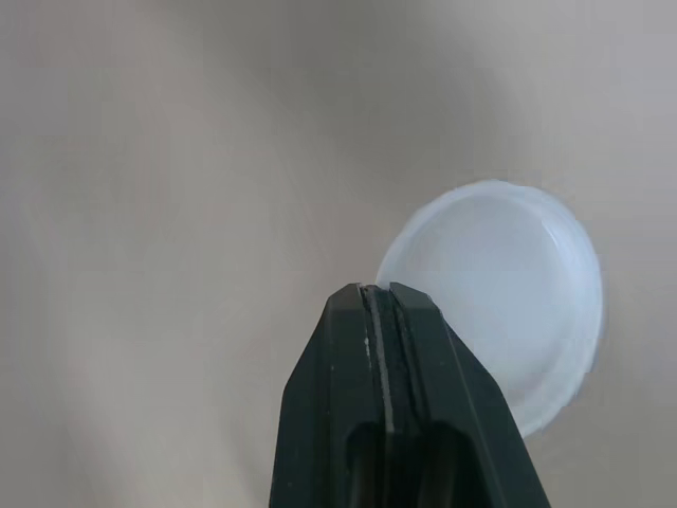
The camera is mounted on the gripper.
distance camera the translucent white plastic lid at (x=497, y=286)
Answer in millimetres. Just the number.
107

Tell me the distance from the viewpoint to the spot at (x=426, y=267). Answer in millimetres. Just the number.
105

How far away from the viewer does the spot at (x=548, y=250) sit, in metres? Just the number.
0.106

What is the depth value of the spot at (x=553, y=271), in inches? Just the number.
4.2

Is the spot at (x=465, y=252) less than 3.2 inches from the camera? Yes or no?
no

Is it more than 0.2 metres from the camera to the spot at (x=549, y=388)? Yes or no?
no

